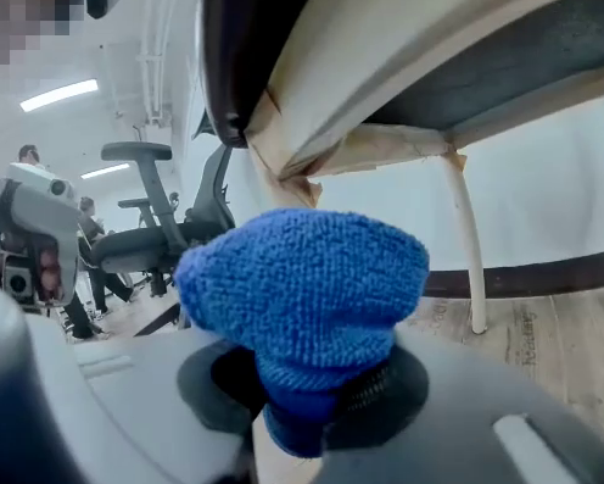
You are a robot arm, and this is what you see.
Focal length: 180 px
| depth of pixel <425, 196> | 40.0 cm. |
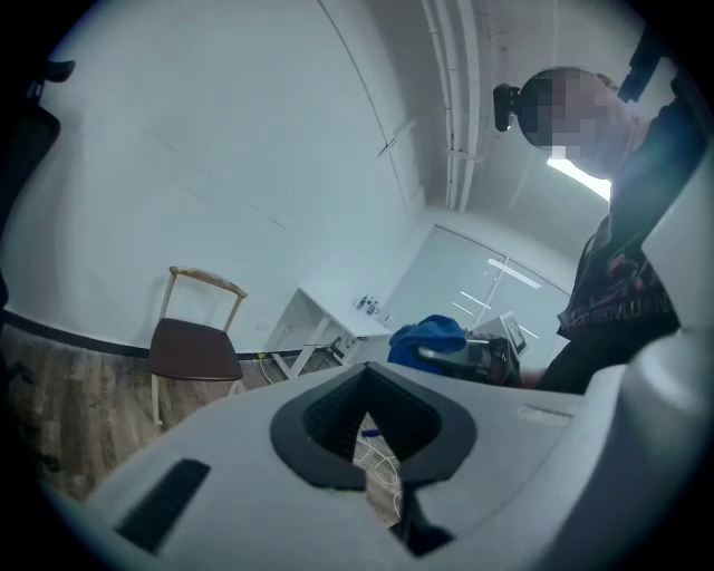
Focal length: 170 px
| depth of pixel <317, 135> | 79.4 cm. |
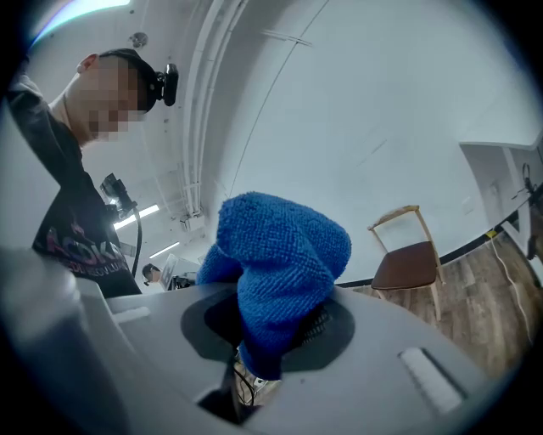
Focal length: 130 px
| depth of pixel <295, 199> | 138.8 cm. |
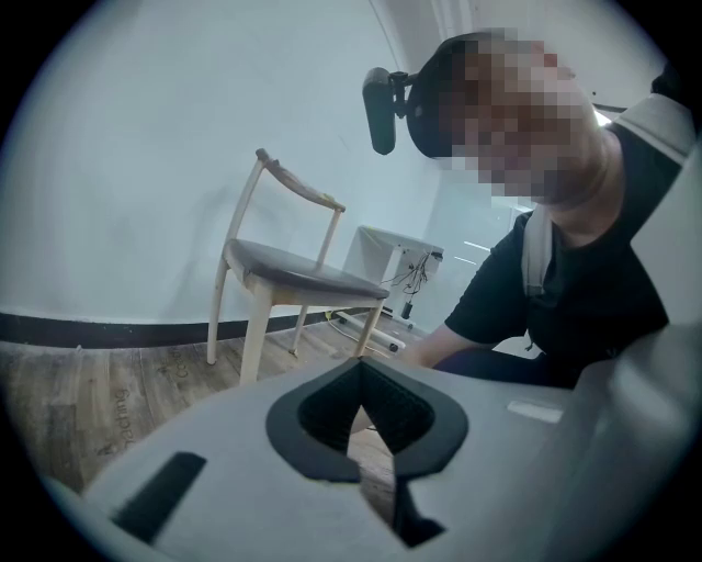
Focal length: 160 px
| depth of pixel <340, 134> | 70.9 cm. |
